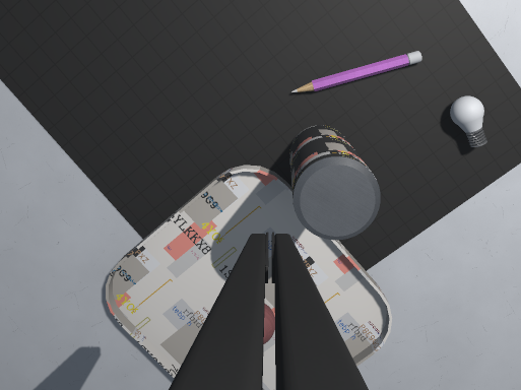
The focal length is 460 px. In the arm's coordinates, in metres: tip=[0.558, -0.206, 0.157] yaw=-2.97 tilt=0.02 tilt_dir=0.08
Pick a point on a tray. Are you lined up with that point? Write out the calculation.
Tray: at (203, 255)
Spot straight below the gripper: (277, 129)
Gap right in the picture ≈ -0.067 m
Gap up in the picture ≈ -0.119 m
Picture right, in the arm's axes = (cos(yaw), sin(yaw)) = (cos(-2.97), sin(-2.97)) = (-0.985, -0.171)
Picture up, in the arm's axes = (-sin(yaw), cos(yaw)) = (0.171, -0.985)
Move = gap right × picture right + gap up × picture up = -0.067 × (-0.985, -0.171) + (-0.119) × (0.171, -0.985) = (0.046, 0.129) m
New position = tip + move = (0.558, -0.206) + (0.046, 0.129) = (0.604, -0.077) m
Length of the move = √(0.046² + 0.129²) = 0.137 m
Lined up (within 0.02 m)? 0.137 ≥ 0.02, so no
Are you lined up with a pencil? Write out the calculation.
Pencil: at (362, 72)
Spot straight below the gripper: (277, 129)
Gap right in the picture ≈ 0.070 m
Gap up in the picture ≈ 0.050 m
Picture right, in the arm's axes = (cos(yaw), sin(yaw)) = (cos(-2.97), sin(-2.97)) = (-0.985, -0.171)
Picture up, in the arm's axes = (-sin(yaw), cos(yaw)) = (0.171, -0.985)
Move = gap right × picture right + gap up × picture up = 0.070 × (-0.985, -0.171) + 0.050 × (0.171, -0.985) = (-0.060, -0.061) m
New position = tip + move = (0.558, -0.206) + (-0.060, -0.061) = (0.498, -0.267) m
Length of the move = √((-0.060)² + (-0.061)²) = 0.086 m
Lined up (within 0.02 m)? 0.086 ≥ 0.02, so no
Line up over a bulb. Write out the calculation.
Bulb: at (469, 119)
Spot straight below the gripper: (277, 129)
Gap right in the picture ≈ 0.156 m
Gap up in the picture ≈ 0.015 m
Picture right, in the arm's axes = (cos(yaw), sin(yaw)) = (cos(-2.97), sin(-2.97)) = (-0.985, -0.171)
Picture up, in the arm's axes = (-sin(yaw), cos(yaw)) = (0.171, -0.985)
Move = gap right × picture right + gap up × picture up = 0.156 × (-0.985, -0.171) + 0.015 × (0.171, -0.985) = (-0.151, -0.041) m
New position = tip + move = (0.558, -0.206) + (-0.151, -0.041) = (0.407, -0.247) m
Length of the move = √((-0.151)² + (-0.041)²) = 0.156 m
Lined up before moving (within 0.02 m)? 0.156 ≥ 0.02, so no
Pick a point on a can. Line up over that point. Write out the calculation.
Can: at (331, 185)
Spot straight below the gripper: (277, 129)
Gap right in the picture ≈ 0.033 m
Gap up in the picture ≈ -0.012 m
Picture right, in the arm's axes = (cos(yaw), sin(yaw)) = (cos(-2.97), sin(-2.97)) = (-0.985, -0.171)
Picture up, in the arm's axes = (-sin(yaw), cos(yaw)) = (0.171, -0.985)
Move = gap right × picture right + gap up × picture up = 0.033 × (-0.985, -0.171) + (-0.012) × (0.171, -0.985) = (-0.035, 0.006) m
New position = tip + move = (0.558, -0.206) + (-0.035, 0.006) = (0.523, -0.200) m
Length of the move = √((-0.035)² + 0.006²) = 0.036 m
Lined up before moving (within 0.02 m)? 0.036 ≥ 0.02, so no
